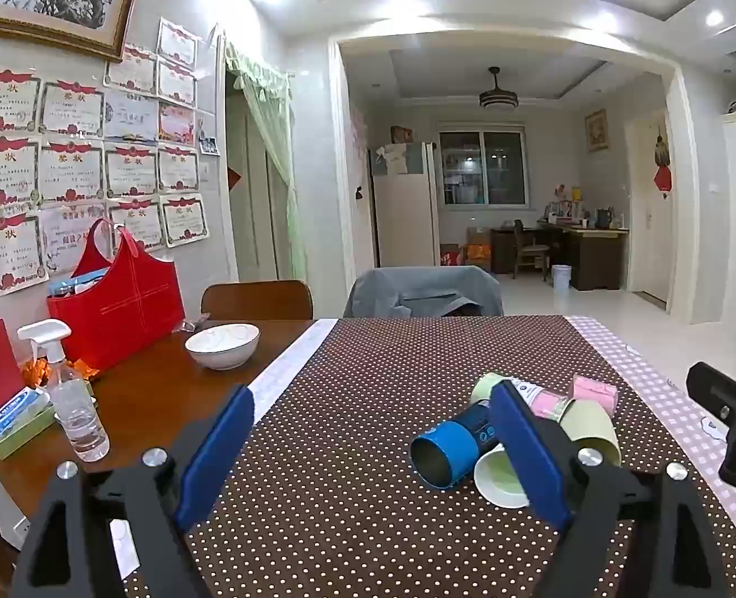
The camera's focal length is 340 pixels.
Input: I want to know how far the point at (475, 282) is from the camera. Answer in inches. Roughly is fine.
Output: 41 in
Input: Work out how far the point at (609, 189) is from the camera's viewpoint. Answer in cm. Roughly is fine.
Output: 331 cm
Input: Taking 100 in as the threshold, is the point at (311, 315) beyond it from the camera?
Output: no
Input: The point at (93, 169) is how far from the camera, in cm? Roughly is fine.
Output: 73 cm
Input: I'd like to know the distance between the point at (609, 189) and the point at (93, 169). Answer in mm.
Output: 4729 mm
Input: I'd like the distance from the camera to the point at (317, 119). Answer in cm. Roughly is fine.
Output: 224 cm
